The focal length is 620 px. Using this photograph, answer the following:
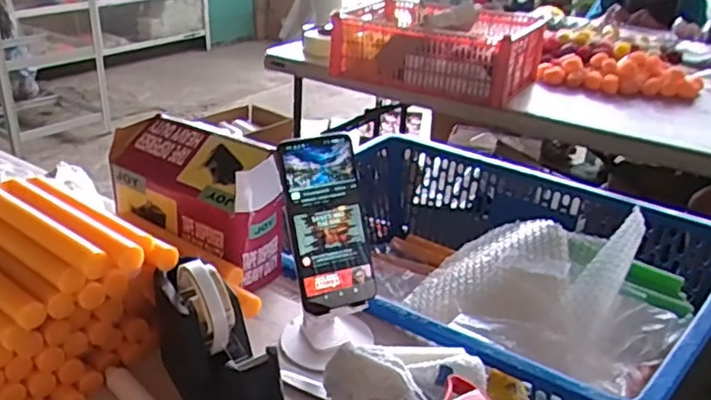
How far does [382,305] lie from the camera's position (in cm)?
67.2

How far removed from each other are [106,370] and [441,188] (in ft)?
2.15

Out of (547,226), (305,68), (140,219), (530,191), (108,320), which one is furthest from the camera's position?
(305,68)

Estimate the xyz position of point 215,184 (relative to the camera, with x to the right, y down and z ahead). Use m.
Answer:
(-0.159, -0.017, 0.695)

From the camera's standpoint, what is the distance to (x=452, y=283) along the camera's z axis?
825mm

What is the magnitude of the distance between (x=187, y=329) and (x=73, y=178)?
50.3 cm

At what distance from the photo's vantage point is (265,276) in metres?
0.72

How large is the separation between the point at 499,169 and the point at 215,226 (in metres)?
0.50

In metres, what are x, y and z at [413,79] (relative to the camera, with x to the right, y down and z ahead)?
(0.139, -0.290, 1.510)

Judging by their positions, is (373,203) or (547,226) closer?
(547,226)

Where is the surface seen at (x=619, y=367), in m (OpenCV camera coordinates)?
(0.300, 0.190, 0.712)

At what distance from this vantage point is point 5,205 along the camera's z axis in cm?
56.4

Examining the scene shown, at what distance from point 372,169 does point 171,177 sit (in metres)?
0.46

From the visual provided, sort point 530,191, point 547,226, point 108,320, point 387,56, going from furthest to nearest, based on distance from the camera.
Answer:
1. point 387,56
2. point 530,191
3. point 547,226
4. point 108,320

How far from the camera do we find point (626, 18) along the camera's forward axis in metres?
2.44

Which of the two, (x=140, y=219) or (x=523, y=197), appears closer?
(x=140, y=219)

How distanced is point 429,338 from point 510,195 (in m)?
0.41

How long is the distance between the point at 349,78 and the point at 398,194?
23.41 inches

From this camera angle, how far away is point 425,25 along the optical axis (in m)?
1.43

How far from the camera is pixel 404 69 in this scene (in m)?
1.51

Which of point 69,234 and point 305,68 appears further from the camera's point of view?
point 305,68

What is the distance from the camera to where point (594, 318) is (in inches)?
29.52

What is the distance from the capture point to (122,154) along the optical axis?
76.9 centimetres
